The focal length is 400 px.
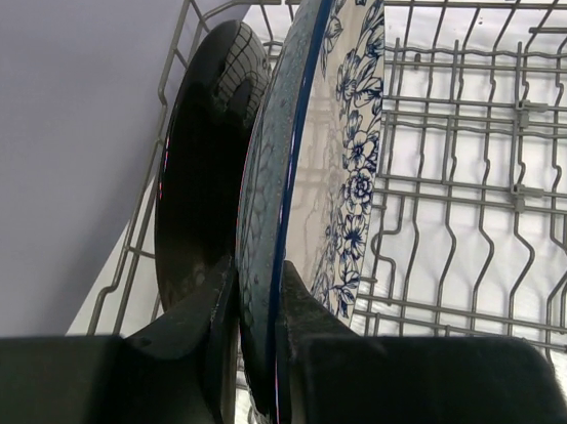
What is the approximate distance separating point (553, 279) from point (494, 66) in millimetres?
212

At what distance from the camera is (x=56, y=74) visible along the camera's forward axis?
0.311 m

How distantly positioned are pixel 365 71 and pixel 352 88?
0.013 meters

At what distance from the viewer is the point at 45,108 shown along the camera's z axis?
313 mm

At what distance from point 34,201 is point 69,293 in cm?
12.1

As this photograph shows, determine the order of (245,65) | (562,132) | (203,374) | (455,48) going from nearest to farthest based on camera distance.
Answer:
(203,374), (245,65), (562,132), (455,48)

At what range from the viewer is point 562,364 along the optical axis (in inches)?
12.59

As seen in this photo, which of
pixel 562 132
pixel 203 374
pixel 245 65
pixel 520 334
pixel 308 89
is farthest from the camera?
pixel 562 132

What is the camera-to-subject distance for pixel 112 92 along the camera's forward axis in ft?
1.208

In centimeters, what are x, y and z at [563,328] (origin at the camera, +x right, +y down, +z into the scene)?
(22.8, 9.5, 32.5)

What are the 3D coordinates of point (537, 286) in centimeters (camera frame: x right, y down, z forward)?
(21.6, 6.3, 34.1)

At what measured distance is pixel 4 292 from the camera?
340mm

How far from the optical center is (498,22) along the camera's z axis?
419 mm

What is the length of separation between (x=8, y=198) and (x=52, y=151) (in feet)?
0.169

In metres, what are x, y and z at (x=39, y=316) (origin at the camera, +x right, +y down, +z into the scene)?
(-0.242, 0.104, 0.387)

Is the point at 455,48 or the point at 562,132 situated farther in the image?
the point at 455,48

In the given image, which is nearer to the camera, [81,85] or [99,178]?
[81,85]

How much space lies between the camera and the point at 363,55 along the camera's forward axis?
0.714 feet

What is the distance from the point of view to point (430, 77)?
0.410 meters

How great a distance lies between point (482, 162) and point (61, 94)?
374mm

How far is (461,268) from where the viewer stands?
13.96 inches

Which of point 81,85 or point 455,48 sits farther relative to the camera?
point 455,48

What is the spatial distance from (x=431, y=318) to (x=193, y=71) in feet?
0.911
